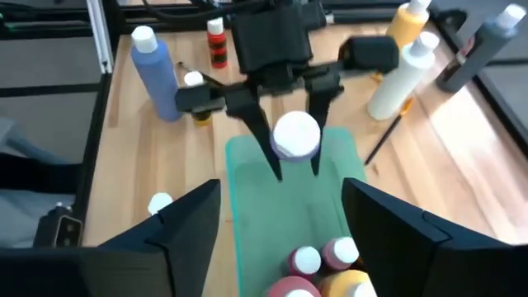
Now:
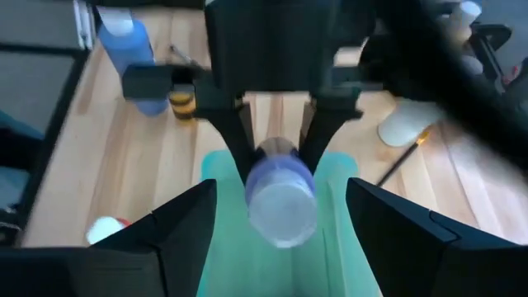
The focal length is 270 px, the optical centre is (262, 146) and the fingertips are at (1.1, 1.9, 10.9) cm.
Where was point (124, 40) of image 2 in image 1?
[150, 57]
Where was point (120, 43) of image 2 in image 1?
[147, 59]
